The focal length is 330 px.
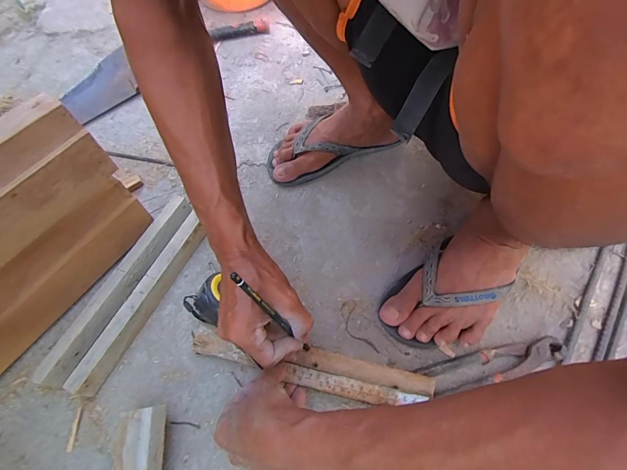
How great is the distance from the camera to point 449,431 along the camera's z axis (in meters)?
0.19

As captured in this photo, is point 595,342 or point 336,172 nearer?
point 595,342

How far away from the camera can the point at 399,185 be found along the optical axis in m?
0.56

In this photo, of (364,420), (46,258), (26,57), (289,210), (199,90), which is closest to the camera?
(364,420)

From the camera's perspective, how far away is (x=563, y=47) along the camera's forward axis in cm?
9.1

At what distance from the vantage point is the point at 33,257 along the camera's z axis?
0.41m

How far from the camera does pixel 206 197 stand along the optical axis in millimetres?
339

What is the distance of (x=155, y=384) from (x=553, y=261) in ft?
1.87

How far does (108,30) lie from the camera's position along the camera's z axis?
31.69 inches

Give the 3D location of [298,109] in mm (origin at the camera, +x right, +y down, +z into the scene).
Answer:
(-29, -248, 658)

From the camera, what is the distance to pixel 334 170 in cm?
57.8

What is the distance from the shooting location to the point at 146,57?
29.6 centimetres

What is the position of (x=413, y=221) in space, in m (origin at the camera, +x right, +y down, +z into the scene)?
(0.157, -0.021, 0.526)

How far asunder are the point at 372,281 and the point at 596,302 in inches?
11.67

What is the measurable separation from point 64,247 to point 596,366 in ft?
1.77

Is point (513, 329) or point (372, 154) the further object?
point (372, 154)

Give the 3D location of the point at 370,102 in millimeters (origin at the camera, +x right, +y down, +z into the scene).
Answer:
(85, -195, 492)

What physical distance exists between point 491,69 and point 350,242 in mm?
377

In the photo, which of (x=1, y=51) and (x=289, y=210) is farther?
(x=1, y=51)

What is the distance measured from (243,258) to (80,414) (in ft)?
0.96

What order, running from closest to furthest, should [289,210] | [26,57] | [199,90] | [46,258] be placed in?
[199,90]
[46,258]
[289,210]
[26,57]

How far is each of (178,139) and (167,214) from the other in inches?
8.49

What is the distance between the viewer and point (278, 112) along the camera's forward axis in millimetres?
657
